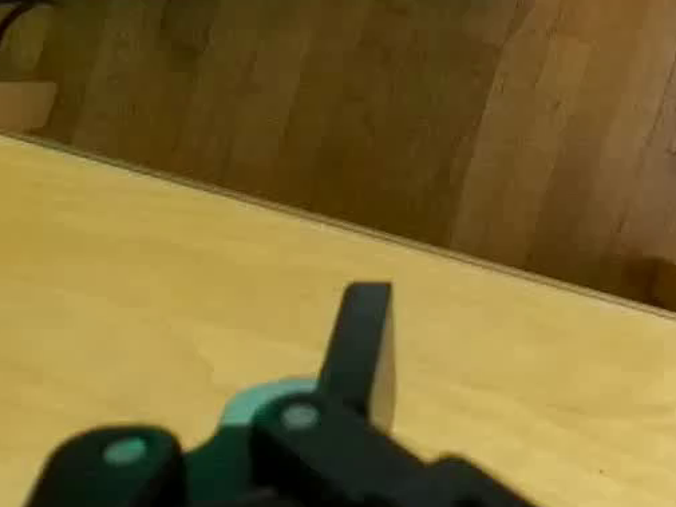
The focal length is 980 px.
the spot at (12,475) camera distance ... 0.492 m
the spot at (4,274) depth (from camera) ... 0.475 m
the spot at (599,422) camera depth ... 0.505 m
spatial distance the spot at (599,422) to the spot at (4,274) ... 0.298 m
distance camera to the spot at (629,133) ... 1.240 m
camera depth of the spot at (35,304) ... 0.478 m
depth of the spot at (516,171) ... 1.242 m
